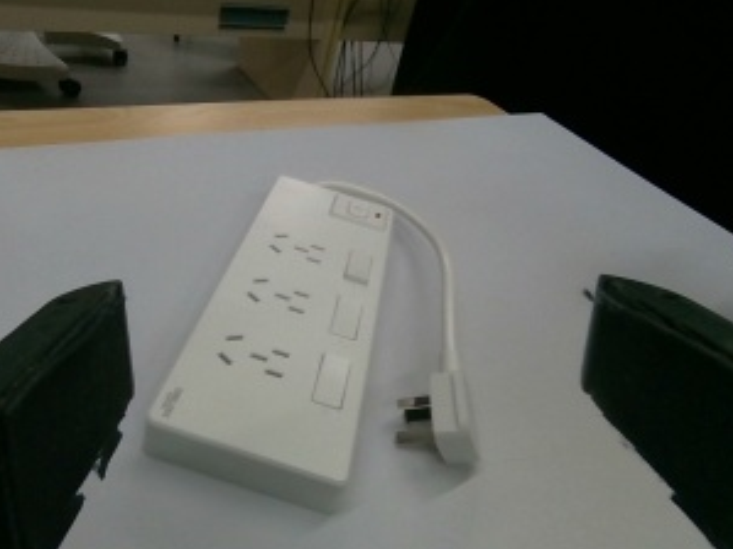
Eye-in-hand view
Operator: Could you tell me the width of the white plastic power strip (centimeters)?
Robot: 8.3 centimeters.
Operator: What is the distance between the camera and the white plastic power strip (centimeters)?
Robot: 22.3 centimeters.
